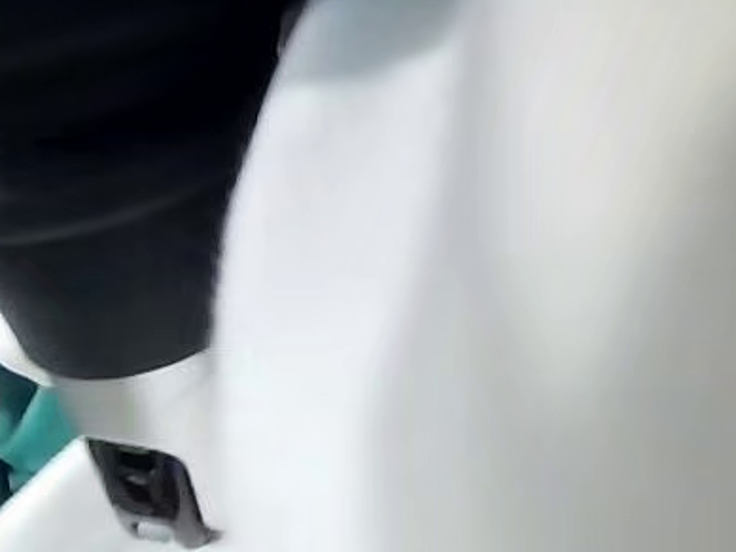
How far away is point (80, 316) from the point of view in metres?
0.064

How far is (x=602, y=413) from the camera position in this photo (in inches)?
2.33

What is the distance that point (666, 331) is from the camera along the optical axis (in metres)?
0.056

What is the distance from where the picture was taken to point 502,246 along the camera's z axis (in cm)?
5.6

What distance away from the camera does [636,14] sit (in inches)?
2.07

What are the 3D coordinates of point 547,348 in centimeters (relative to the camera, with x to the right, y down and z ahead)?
(1.7, 0.7, 5.6)

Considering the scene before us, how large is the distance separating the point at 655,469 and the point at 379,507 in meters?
0.027

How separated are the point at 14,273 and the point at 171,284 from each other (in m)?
0.017

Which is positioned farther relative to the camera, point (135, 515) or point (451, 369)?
point (135, 515)

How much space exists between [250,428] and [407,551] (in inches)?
0.84

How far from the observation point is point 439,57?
0.055 metres

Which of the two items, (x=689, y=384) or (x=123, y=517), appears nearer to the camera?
(x=689, y=384)

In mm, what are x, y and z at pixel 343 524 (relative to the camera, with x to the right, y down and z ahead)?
(-3, 27, 64)

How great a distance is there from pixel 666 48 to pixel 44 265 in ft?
0.211

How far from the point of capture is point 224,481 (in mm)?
73

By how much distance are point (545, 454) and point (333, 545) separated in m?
0.025

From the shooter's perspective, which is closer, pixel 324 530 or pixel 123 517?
pixel 324 530

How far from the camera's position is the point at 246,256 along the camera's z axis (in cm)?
5.9

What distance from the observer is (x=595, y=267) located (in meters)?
0.056

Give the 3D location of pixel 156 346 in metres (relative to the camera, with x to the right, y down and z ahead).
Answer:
(-0.025, 0.008, 0.067)
